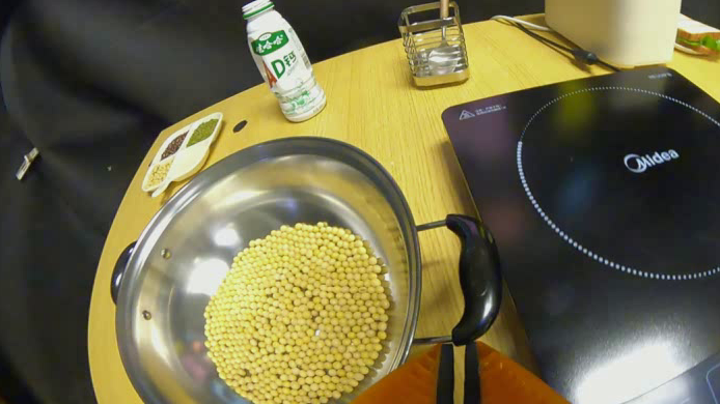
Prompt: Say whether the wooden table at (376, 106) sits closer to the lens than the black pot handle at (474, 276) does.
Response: No.

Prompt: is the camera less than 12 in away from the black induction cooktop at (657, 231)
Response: Yes.

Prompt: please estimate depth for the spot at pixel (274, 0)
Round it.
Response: 22 in.

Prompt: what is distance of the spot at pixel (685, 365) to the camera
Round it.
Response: 3 in.

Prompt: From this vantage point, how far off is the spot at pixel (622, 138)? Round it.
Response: 7 in.

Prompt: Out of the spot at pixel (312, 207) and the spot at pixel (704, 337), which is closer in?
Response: The spot at pixel (704, 337).

